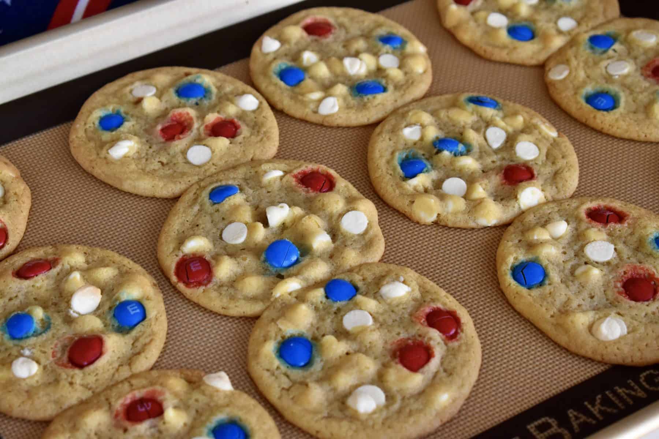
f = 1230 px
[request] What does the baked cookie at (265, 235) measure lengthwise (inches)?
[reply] 3.1
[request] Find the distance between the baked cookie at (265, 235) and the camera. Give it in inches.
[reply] 17.4
